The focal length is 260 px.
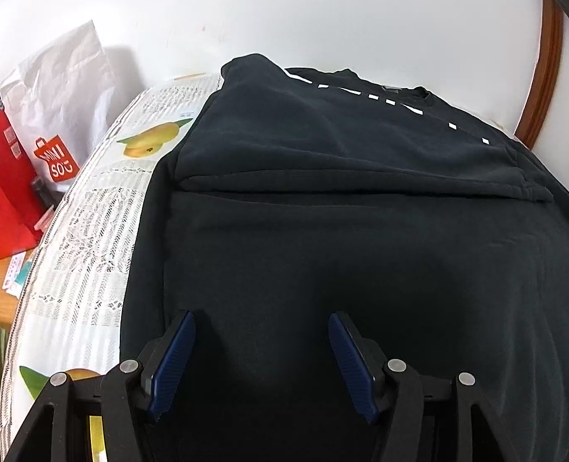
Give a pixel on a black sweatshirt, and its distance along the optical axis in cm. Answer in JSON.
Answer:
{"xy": [349, 231], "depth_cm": 14.6}

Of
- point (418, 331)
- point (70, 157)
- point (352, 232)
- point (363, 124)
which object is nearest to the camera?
point (418, 331)

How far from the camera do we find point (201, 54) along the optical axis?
35.8cm

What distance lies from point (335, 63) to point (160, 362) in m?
0.51

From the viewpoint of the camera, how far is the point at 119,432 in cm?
3.7

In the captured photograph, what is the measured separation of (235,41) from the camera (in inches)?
13.85

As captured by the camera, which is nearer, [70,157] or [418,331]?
[418,331]

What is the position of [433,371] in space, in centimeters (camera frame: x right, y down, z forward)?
(7.7, 6.8, 9.9)

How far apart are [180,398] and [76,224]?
0.504ft

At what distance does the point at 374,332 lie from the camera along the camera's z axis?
4.31 inches

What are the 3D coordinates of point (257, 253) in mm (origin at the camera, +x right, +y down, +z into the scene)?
(-14, 12, 134)

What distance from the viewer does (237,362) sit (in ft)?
0.32

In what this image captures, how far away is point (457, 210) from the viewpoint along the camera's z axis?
0.17 metres

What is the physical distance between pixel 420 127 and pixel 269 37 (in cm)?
29.5

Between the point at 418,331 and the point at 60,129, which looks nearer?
the point at 418,331

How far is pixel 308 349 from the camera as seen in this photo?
104 mm

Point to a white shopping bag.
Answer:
(59,96)

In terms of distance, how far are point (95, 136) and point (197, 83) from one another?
19.2 centimetres

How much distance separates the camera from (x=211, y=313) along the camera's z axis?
11.1 centimetres
